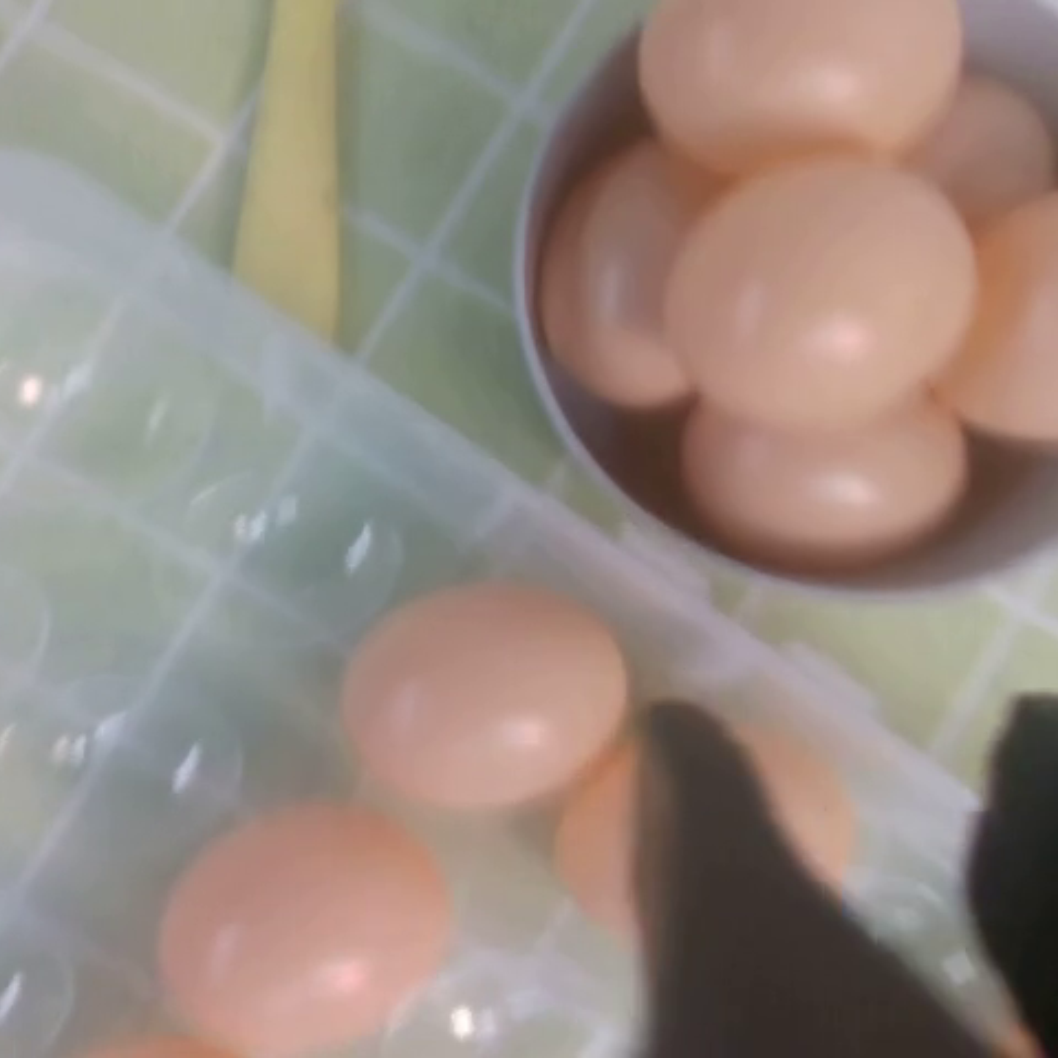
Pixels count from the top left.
Someone wants to drag the egg @ (486, 693) to the small round bowl @ (1015, 512). Do they drag it right or left in the picture?
=> right
Is the width of the egg @ (486, 693) greater than 10cm? (Y/N)
=> N
Up or down in the image: which way must the small round bowl @ (1015, 512) move to reach the egg @ (486, 693)?
=> down
